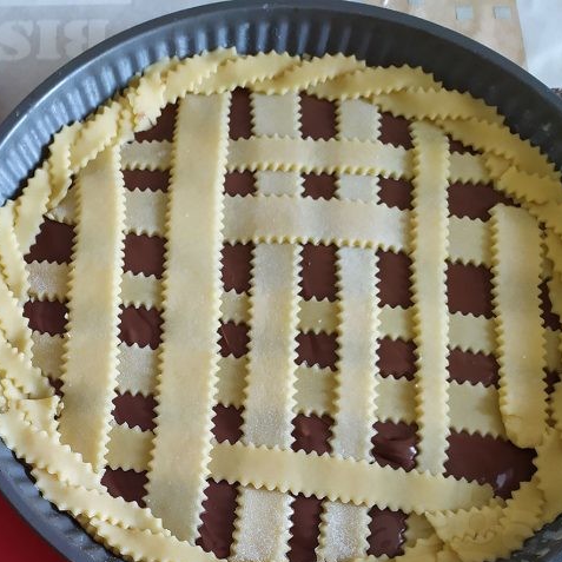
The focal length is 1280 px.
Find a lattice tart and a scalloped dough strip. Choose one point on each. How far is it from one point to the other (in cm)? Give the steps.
Lattice tart: at (296, 331), depth ~ 56.6 cm
Scalloped dough strip: at (268, 358), depth ~ 55.8 cm
Offset across the image ~ 1.8 cm
Depth offset = 56.6 - 55.8 = 0.8 cm
Total distance = sqrt(offset across the image**2 + depth offset**2) = sqrt(1.8**2 + 0.8**2) = 2.0 cm
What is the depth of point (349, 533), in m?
0.536
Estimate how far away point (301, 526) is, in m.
0.539
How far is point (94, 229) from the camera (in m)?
0.579
